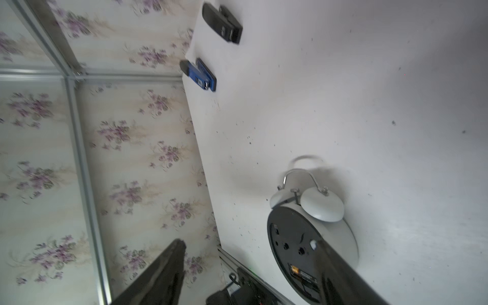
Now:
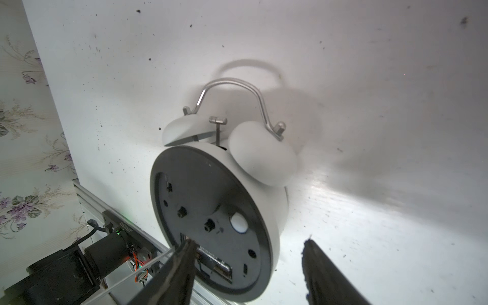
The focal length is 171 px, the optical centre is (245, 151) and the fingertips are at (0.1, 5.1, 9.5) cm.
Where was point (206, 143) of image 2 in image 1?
[291, 203]
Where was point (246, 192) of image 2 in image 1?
[313, 227]
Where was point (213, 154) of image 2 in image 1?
[294, 208]
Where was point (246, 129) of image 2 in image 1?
[308, 192]
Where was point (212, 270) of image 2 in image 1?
[311, 288]
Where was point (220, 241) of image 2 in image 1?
[309, 261]
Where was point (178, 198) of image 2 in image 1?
[282, 237]
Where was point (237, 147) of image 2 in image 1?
[305, 203]
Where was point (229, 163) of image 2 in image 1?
[302, 212]
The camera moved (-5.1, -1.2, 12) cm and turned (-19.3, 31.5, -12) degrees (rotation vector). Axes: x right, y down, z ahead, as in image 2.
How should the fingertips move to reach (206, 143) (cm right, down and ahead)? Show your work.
In image 1: (291, 203)
Lens distortion: small
Corrected for the turn = (291, 203) rotated by (19.3, -31.5, 12) degrees = (189, 141)
Shift in x = 189 - 206 = -17 px
Pixels from centre = 189 - 245 = -56 px
Depth = (focal length * move right - pixels from centre * move ahead) / shift = (171 * (-5.1) - (-56) * 12) / (-17) = (-872.1 - (-672)) / (-17) = -200.1 / (-17) = 11.8 cm
Right of the camera = (x - centre x) * depth / focal length = (206 - 245) * 11.8 / 171 = -2.7 cm
Down from the camera = (y - centre y) * depth / focal length = (143 - 151) * 11.8 / 171 = -0.6 cm
From the fingertips = (right, down, depth) - fingertips = (-2.7, -0.6, 11.8) - (0.1, 5.1, 9.5) = (-2.8, -5.7, 2.3) cm
Would closing now pinch that exact spot? no
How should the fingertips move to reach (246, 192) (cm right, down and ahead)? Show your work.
In image 1: (313, 227)
Lens distortion: small
Corrected for the turn = (313, 227) rotated by (19.3, -31.5, 12) degrees = (204, 164)
Shift in x = 204 - 246 = -42 px
Pixels from centre = 204 - 245 = -41 px
Depth = (focal length * move right - pixels from centre * move ahead) / shift = (171 * (-5.1) - (-41) * 12) / (-42) = (-872.1 - (-492)) / (-42) = -380.1 / (-42) = 9.1 cm
Right of the camera: about 0.0 cm
Down from the camera: about 2.0 cm
From the fingertips = (right, down, depth) - fingertips = (0.0, 2.0, 9.1) - (0.1, 5.1, 9.5) = (-0.1, -3.1, -0.4) cm
Would closing now pinch that exact spot? no
